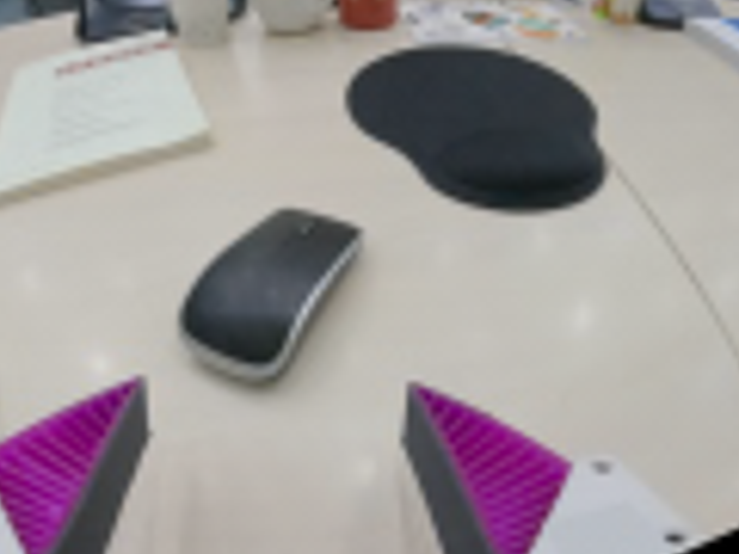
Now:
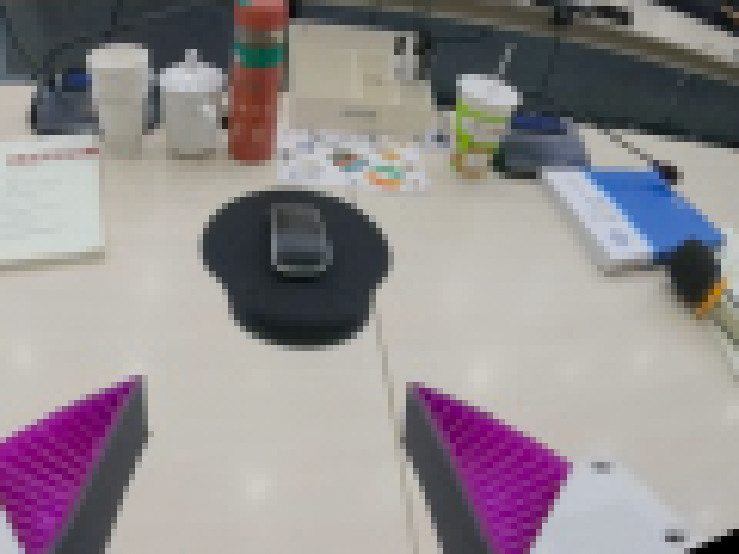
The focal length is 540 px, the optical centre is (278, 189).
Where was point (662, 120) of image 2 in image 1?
hidden
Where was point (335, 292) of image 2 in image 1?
[554, 139]
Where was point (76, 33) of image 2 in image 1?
hidden
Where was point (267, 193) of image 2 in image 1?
[412, 51]
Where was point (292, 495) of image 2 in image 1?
[621, 426]
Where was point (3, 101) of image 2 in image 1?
[41, 34]
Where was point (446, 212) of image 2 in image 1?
[618, 57]
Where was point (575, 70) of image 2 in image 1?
out of view
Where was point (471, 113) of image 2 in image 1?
out of view
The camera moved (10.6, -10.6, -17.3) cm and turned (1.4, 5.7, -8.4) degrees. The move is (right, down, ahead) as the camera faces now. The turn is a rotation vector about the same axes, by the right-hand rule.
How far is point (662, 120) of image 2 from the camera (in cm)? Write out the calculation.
Match in image 1: hidden, so can't triangulate
Depth ≈ 252.9 cm
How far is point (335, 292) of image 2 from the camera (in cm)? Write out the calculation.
Match in image 1: (554, 139)
Lens distortion: too large to triangulate
Depth ≈ 54.3 cm
